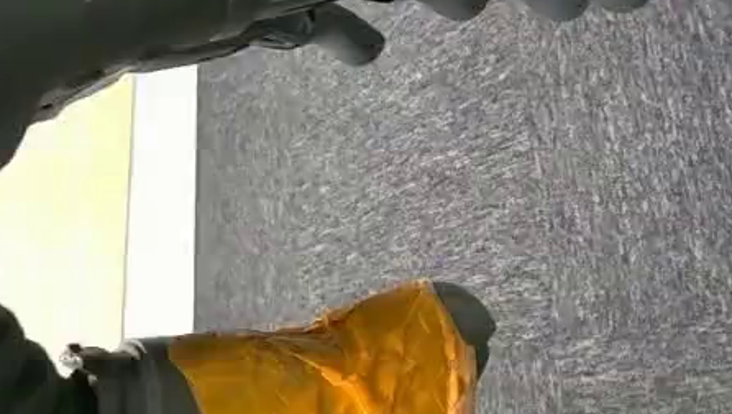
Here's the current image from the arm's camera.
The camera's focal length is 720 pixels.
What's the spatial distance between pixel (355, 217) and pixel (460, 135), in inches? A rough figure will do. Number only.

8

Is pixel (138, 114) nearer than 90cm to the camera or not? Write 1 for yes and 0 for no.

0

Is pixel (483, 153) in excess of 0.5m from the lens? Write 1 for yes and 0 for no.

1

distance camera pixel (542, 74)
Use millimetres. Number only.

776

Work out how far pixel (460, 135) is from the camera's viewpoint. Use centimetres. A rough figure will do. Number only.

86

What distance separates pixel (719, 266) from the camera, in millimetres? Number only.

578

